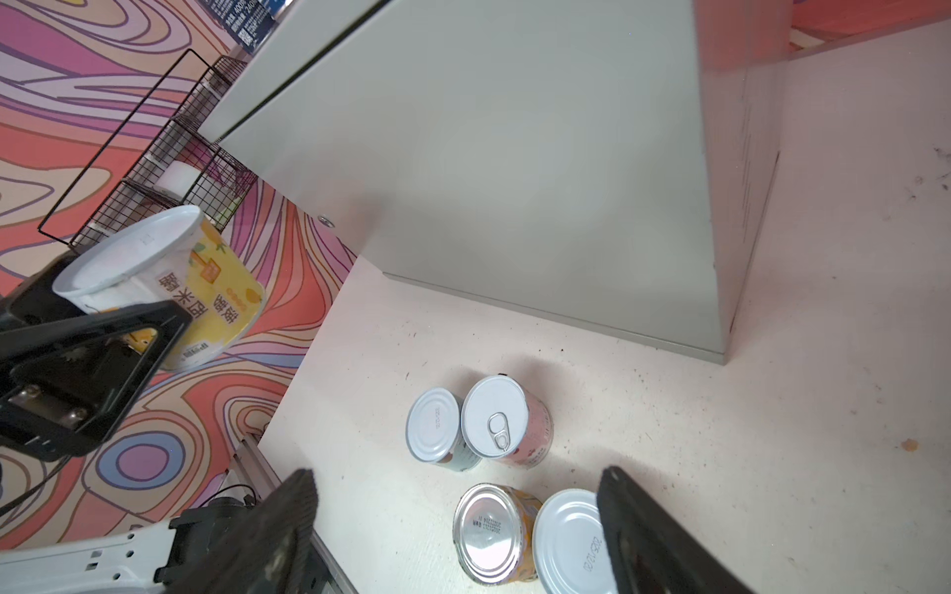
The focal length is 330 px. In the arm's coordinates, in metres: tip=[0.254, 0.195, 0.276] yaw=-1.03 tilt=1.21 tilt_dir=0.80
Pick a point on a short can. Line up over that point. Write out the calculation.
Short can: at (493, 520)
Where the gripper would land: (638, 541)
Offset right in the image ≈ -0.091 m
Offset up in the image ≈ 0.013 m
Image right, in the arm's axes = (cos(yaw), sin(yaw)) = (cos(-1.03), sin(-1.03)) = (0.515, -0.857)
Image up, in the arm's axes = (-sin(yaw), cos(yaw)) = (0.857, 0.515)
Move = offset right * image right + offset up * image up = -0.091 * (0.515, -0.857) + 0.013 * (0.857, 0.515) = (-0.036, 0.085) m
Goal = tip + move = (0.254, 0.195) + (-0.036, 0.085) = (0.218, 0.280) m
Distance to move = sqrt((-0.036)^2 + 0.085^2) = 0.092 m
Lined up before moving (within 0.02 m)? 0.092 >= 0.02, so no
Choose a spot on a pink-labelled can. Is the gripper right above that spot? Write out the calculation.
Pink-labelled can: at (506, 419)
Where the gripper would land: (638, 541)
Offset right in the image ≈ -0.077 m
Offset up in the image ≈ 0.089 m
Image right, in the arm's axes = (cos(yaw), sin(yaw)) = (cos(-1.03), sin(-1.03)) = (0.515, -0.857)
Image up, in the arm's axes = (-sin(yaw), cos(yaw)) = (0.857, 0.515)
Move = offset right * image right + offset up * image up = -0.077 * (0.515, -0.857) + 0.089 * (0.857, 0.515) = (0.037, 0.112) m
Goal = tip + move = (0.254, 0.195) + (0.037, 0.112) = (0.291, 0.307) m
Distance to move = sqrt(0.037^2 + 0.112^2) = 0.118 m
Lined up (within 0.02 m)? 0.118 >= 0.02, so no
